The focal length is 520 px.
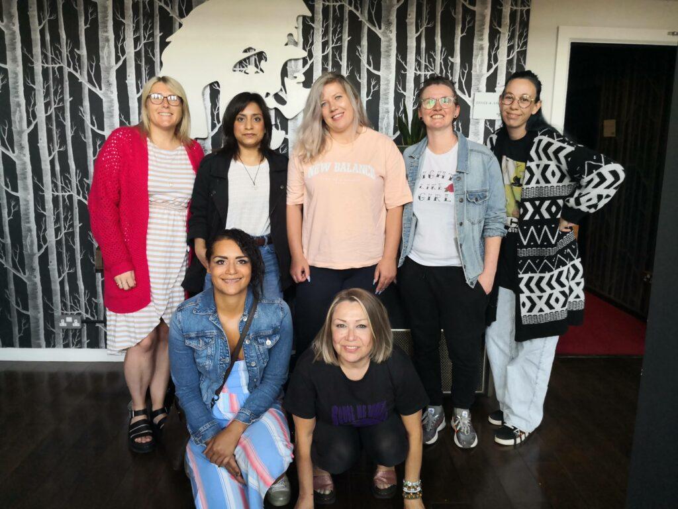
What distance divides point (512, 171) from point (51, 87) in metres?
2.84

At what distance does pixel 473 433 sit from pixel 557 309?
706mm

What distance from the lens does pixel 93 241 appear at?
136 inches

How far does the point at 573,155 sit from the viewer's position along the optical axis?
2211 mm

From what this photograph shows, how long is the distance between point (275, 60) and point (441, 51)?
1053 mm

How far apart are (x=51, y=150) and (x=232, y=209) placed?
1.75m

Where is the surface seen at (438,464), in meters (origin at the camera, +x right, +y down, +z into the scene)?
(0.44, 0.94, 2.33)

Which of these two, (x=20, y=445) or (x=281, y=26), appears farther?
(x=281, y=26)

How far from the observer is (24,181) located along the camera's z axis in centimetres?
339

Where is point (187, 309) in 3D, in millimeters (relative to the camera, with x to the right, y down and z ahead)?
(-599, 215, 2066)

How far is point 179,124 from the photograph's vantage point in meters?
2.53

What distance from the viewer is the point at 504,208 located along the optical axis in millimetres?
2346

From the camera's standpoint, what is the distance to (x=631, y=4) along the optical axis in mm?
3406

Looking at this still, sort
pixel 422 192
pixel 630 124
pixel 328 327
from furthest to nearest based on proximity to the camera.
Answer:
1. pixel 630 124
2. pixel 422 192
3. pixel 328 327

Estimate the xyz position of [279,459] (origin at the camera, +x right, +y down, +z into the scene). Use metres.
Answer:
(-0.22, 0.75, 1.93)

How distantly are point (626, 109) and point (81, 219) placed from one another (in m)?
4.63

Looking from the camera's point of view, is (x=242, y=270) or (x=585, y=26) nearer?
(x=242, y=270)

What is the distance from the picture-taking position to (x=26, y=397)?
2975 mm

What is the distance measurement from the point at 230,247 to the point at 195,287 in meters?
0.52

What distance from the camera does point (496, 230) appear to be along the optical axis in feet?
7.64

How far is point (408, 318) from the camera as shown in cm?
250

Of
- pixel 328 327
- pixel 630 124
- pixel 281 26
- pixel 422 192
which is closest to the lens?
pixel 328 327

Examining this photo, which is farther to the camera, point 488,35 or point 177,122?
point 488,35
